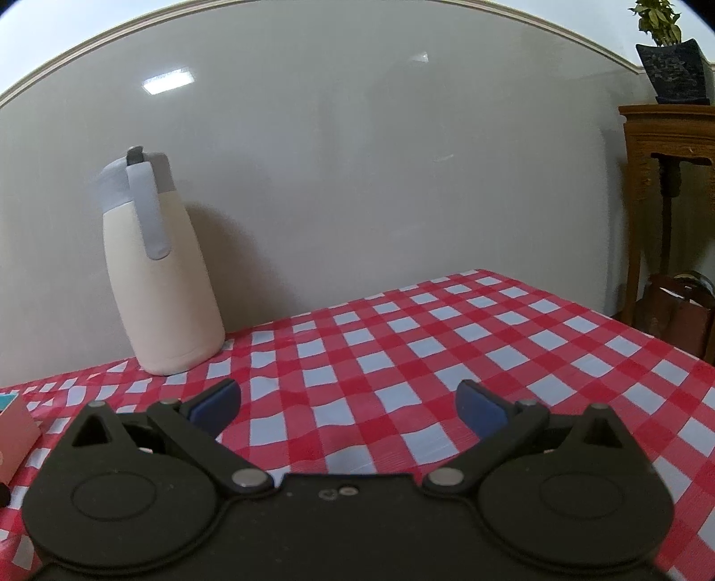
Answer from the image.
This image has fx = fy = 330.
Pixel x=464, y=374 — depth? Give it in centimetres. It's roughly 27.3 centimetres from the lens.
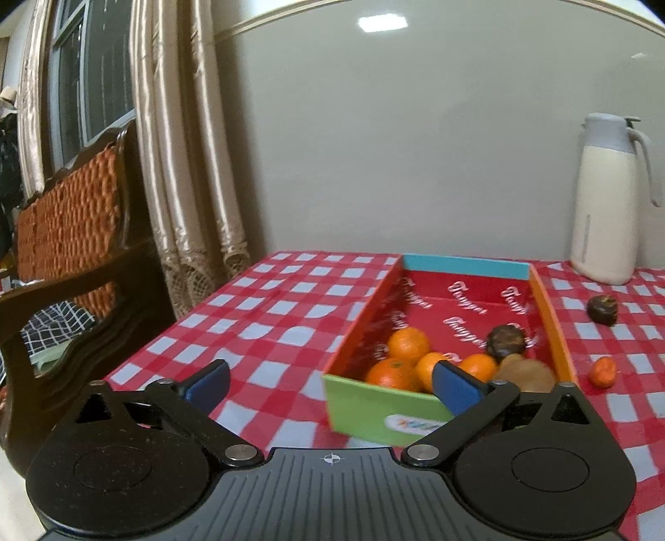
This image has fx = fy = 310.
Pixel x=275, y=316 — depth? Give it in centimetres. It's roughly 38.8 centimetres from the lens.
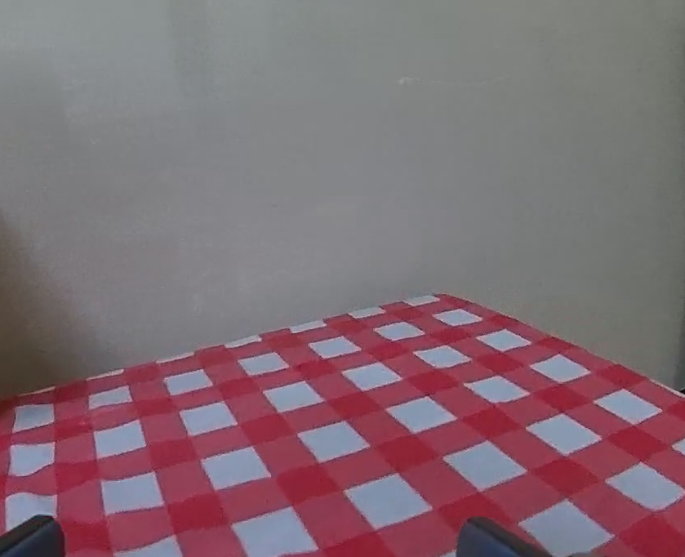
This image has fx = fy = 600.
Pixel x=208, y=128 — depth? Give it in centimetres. It's roughly 48.2 centimetres from the lens.
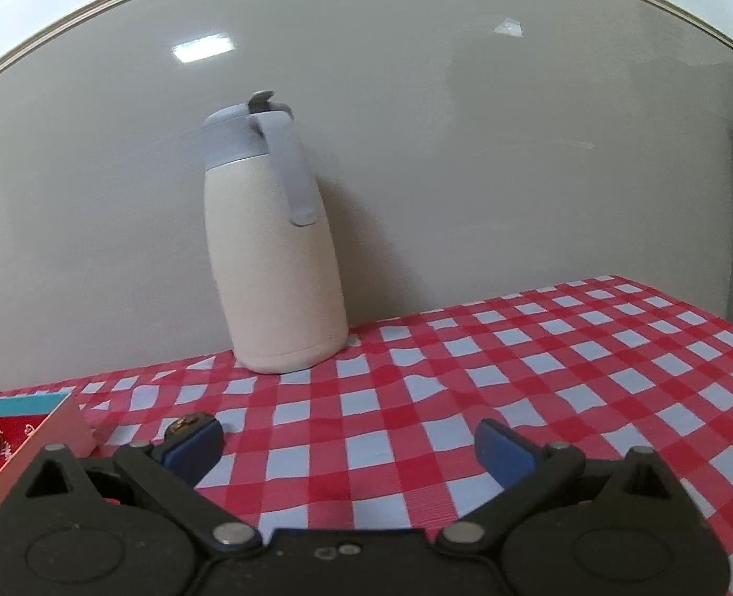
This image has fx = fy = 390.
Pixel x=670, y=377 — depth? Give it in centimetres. It's roughly 24.8 centimetres from the lens.
